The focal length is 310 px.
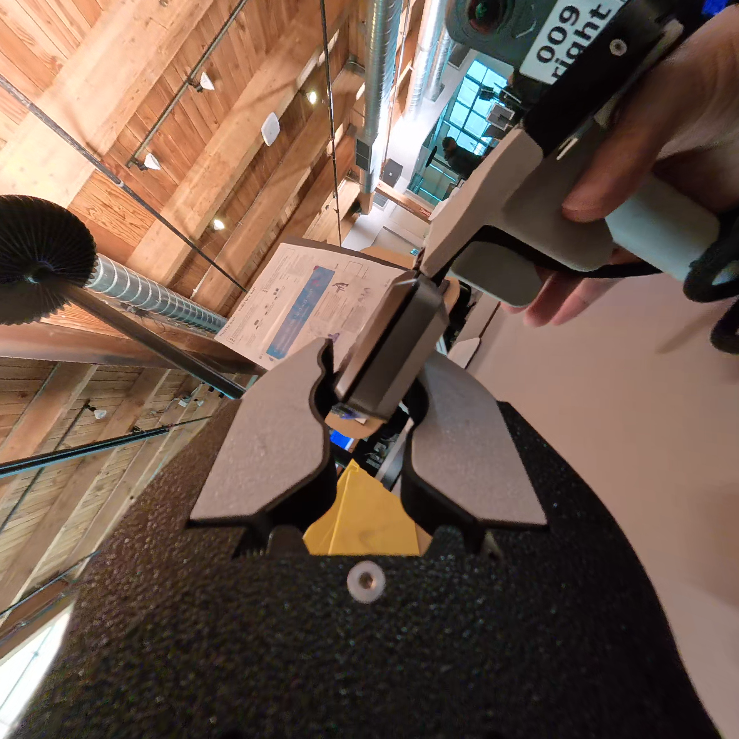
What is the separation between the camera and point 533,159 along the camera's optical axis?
10.8cm

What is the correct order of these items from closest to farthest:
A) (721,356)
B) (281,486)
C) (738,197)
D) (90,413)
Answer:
1. (281,486)
2. (738,197)
3. (721,356)
4. (90,413)

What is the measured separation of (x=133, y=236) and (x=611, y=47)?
155.94 inches

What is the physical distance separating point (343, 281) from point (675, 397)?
530 millimetres

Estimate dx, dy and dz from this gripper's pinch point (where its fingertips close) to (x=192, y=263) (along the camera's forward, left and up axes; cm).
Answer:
(383.4, 227.3, 134.9)

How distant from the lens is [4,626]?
4.145 m

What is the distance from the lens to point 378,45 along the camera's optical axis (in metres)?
3.641

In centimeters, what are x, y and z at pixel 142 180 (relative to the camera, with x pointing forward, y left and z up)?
(280.4, 204.8, 170.7)

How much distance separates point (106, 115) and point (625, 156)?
9.761ft

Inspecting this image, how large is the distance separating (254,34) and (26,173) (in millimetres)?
2553

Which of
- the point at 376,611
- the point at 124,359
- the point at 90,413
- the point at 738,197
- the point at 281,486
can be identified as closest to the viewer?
the point at 376,611

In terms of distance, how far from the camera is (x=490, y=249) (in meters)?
0.155

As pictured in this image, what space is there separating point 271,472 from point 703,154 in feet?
0.662

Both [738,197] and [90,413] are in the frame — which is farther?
[90,413]

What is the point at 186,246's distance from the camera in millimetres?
3187

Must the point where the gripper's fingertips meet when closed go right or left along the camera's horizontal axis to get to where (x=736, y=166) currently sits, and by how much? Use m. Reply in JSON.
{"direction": "right", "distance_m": 0.146}

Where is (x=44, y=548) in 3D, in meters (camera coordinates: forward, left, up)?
(4.103, 4.307, -2.371)

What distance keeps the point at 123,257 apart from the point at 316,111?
11.625 ft

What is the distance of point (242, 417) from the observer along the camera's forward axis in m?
0.086

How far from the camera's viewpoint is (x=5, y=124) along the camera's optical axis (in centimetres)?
184.5

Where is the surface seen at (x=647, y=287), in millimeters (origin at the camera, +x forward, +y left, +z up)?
(239, -214, 63)

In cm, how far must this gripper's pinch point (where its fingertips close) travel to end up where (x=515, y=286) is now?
8.4

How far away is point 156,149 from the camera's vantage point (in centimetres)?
276.0

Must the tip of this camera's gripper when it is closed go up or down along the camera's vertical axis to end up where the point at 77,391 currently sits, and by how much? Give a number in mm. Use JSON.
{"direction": "down", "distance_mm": 227}

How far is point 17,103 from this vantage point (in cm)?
184.3

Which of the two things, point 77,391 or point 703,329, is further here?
point 77,391
